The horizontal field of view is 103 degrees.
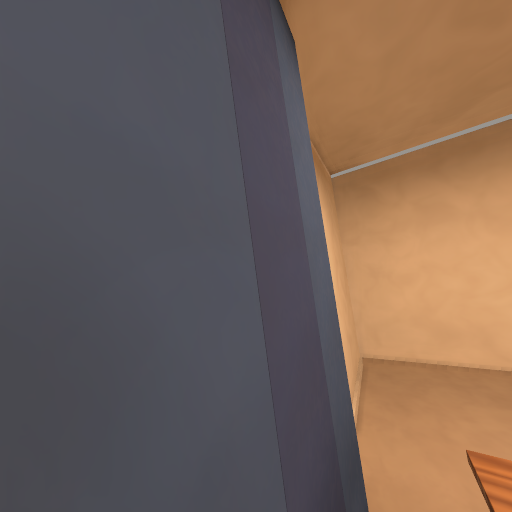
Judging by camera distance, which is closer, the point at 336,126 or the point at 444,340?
the point at 336,126

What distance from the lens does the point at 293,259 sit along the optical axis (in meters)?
0.508

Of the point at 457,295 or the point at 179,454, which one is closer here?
the point at 179,454

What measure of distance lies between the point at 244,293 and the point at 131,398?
0.582 feet

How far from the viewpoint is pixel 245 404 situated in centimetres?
27.0

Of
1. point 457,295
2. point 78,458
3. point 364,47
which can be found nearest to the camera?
point 78,458

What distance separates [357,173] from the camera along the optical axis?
2.933 metres

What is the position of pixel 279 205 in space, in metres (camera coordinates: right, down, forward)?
(0.056, -0.121, 0.482)

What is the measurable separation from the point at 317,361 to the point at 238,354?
14.52 inches

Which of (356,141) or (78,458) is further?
(356,141)

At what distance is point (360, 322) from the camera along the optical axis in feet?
9.582

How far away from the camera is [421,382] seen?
219.6cm

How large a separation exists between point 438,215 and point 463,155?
2.346ft

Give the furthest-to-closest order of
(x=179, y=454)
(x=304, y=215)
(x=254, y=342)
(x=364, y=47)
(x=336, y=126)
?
1. (x=336, y=126)
2. (x=364, y=47)
3. (x=304, y=215)
4. (x=254, y=342)
5. (x=179, y=454)

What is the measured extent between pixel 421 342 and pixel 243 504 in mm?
3251

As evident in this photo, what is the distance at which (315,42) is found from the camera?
3.844 ft

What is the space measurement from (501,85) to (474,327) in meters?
2.382

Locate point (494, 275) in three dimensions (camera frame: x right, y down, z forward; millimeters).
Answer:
(2649, 217, 2242)

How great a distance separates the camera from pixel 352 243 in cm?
297.0

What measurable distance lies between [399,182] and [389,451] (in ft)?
9.335

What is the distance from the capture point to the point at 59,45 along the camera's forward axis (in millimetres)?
151

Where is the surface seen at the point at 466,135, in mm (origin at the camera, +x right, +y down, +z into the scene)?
(2453, -1404, 2352)

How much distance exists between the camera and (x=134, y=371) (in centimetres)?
16.1
